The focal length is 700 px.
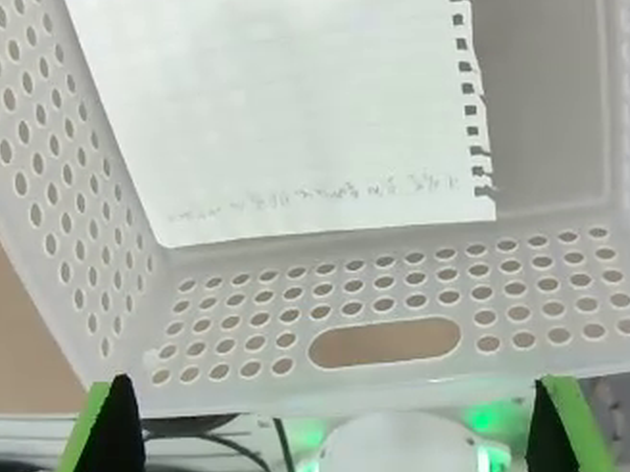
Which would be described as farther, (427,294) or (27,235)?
(427,294)

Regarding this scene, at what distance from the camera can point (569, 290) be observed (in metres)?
0.236

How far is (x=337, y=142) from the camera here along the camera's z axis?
10.04 inches

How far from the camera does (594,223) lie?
25.5cm

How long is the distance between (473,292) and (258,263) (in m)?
0.090

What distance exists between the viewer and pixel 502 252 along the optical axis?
0.847ft

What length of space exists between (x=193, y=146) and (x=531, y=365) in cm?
14.6

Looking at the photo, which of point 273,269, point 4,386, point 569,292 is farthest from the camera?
point 4,386

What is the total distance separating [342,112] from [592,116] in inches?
3.58

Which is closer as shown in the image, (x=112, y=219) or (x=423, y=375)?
(x=423, y=375)

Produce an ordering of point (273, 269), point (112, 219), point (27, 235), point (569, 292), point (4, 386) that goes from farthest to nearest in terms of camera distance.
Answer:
point (4, 386) > point (273, 269) > point (112, 219) > point (569, 292) > point (27, 235)

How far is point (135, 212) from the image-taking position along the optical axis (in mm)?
279

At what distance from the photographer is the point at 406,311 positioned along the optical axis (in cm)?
24.8

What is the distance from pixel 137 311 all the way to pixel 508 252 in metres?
0.146

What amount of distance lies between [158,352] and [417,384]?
99mm

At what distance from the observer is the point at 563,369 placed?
216mm

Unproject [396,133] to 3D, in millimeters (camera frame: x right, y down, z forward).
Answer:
(29, -37, 249)

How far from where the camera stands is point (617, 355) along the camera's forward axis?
21.3cm

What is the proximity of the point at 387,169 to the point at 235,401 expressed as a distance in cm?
10.1

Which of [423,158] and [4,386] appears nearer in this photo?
[423,158]

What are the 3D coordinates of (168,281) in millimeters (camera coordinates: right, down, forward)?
(-62, 19, 291)

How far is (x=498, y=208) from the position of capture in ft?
0.868

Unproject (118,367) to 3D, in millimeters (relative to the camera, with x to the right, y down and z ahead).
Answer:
(-73, 49, 251)
